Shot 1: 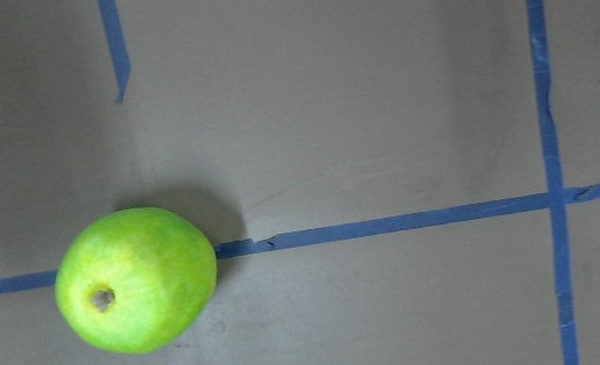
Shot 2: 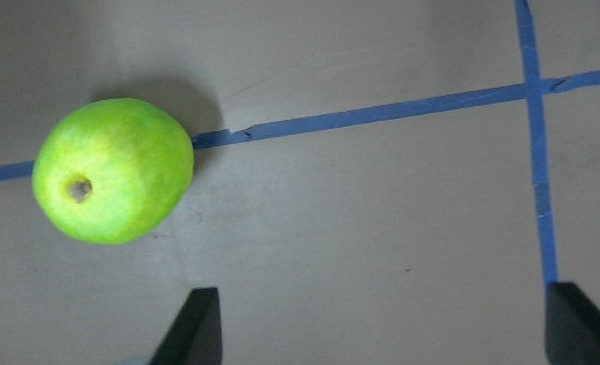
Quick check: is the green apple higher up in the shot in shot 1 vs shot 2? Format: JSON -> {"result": "no"}
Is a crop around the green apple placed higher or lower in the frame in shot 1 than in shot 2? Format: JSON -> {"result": "lower"}
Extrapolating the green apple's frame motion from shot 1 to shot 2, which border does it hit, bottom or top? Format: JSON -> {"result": "top"}
